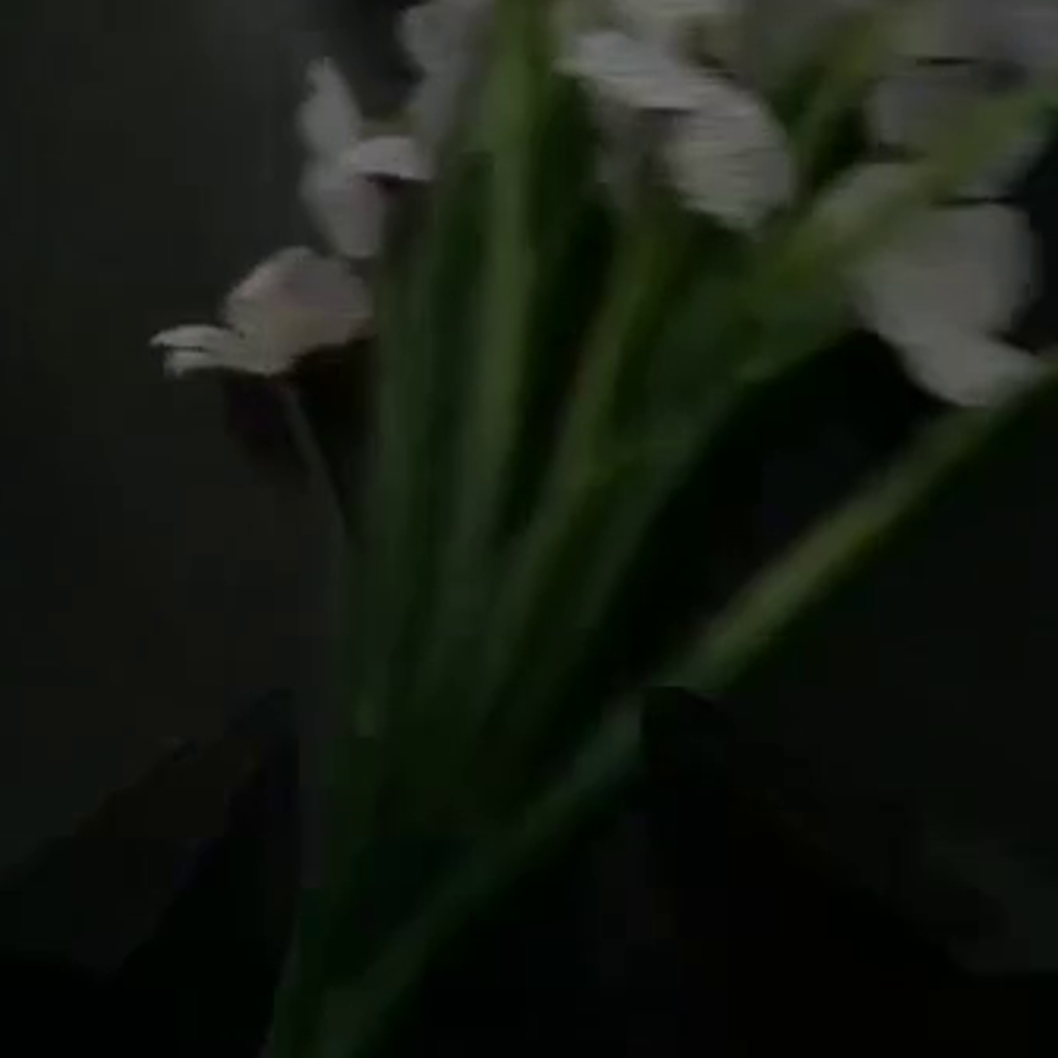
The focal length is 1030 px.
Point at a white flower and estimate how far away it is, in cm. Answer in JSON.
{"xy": [300, 310], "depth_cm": 17.5}
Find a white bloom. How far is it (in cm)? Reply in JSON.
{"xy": [936, 284], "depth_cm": 14.4}
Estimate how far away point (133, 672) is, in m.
0.163
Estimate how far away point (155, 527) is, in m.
0.171
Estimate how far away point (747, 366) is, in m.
0.147
